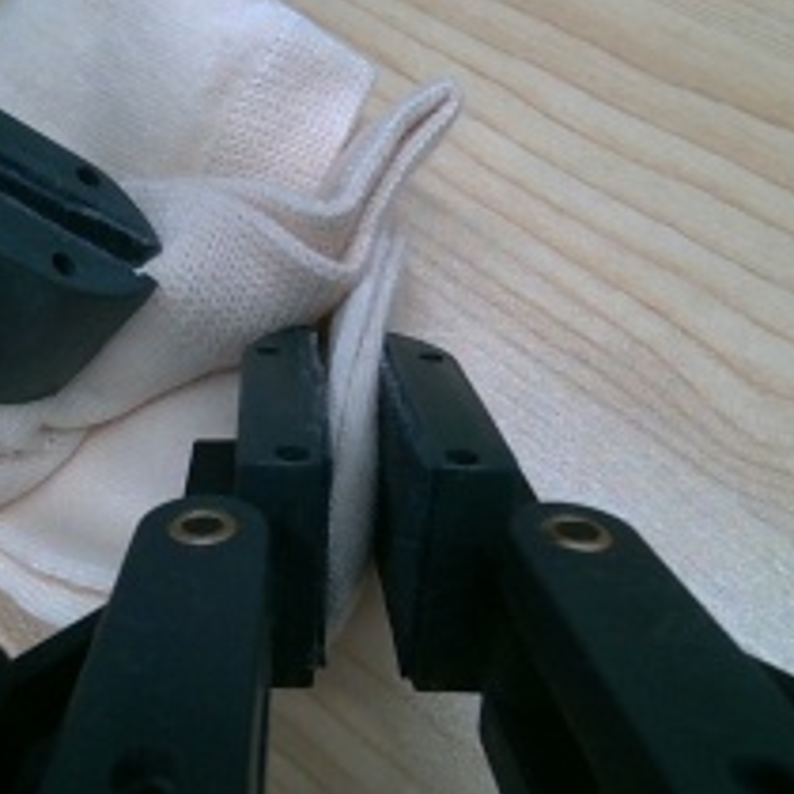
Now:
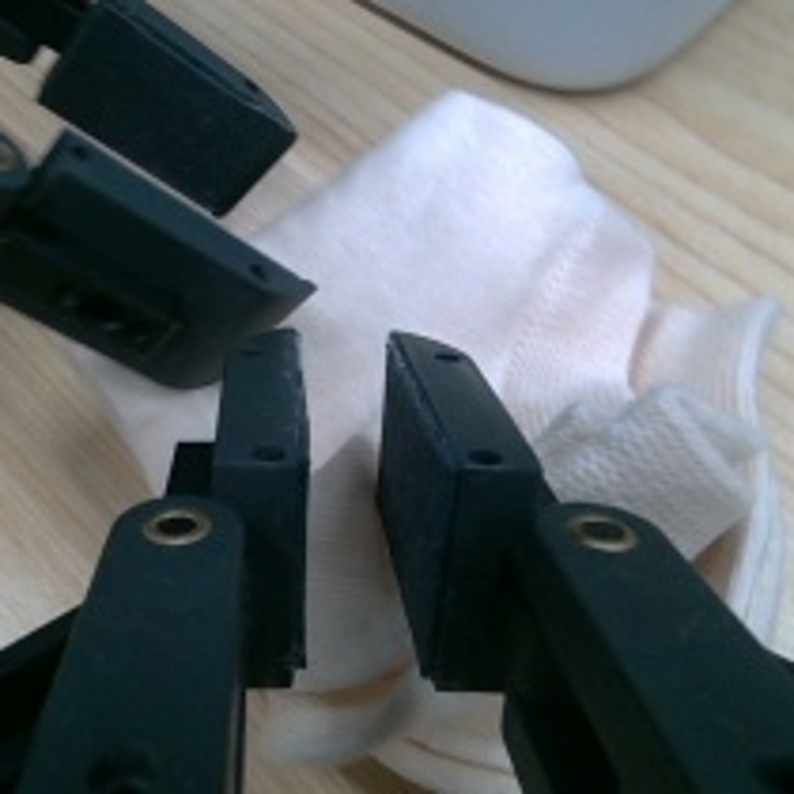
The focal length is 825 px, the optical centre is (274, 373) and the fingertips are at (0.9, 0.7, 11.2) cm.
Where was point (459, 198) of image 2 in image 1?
[128, 26]
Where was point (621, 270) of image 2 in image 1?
[319, 98]
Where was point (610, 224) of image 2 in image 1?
[302, 47]
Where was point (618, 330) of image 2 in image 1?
[312, 163]
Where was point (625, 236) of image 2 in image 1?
[325, 60]
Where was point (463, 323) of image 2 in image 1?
[132, 166]
